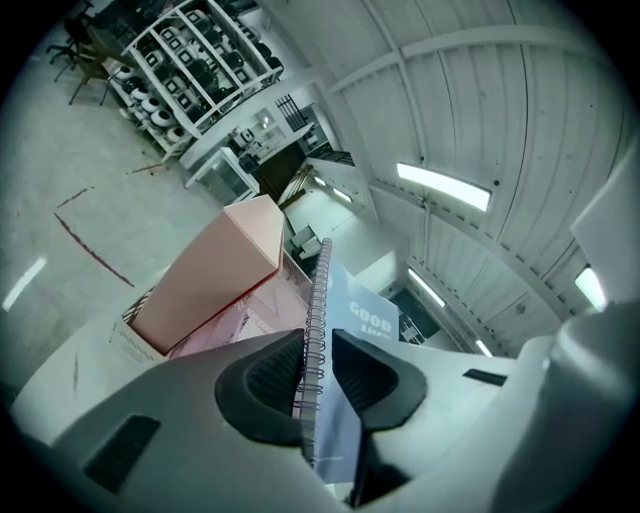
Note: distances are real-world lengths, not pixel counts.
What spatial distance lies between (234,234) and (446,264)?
138.89 inches

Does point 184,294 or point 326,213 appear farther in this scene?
point 326,213

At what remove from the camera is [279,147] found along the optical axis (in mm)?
3774

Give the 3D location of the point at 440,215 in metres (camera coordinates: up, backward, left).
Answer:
(0.593, -1.843, -1.758)

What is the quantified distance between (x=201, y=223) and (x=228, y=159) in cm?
91.3

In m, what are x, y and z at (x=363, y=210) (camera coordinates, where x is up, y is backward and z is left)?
(1.408, -4.456, -1.344)

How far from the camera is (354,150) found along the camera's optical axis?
2.64m

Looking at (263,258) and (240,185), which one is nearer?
(263,258)

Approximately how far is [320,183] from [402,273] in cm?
425.9

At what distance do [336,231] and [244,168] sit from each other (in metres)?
3.12

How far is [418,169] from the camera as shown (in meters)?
1.40

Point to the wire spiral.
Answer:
(319, 301)

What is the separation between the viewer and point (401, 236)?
3446 millimetres

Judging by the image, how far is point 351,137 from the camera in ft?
8.06

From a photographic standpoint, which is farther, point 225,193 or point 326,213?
point 326,213

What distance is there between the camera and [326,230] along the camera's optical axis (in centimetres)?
462.9

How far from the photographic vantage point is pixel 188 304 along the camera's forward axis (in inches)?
4.27

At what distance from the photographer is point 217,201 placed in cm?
228.5
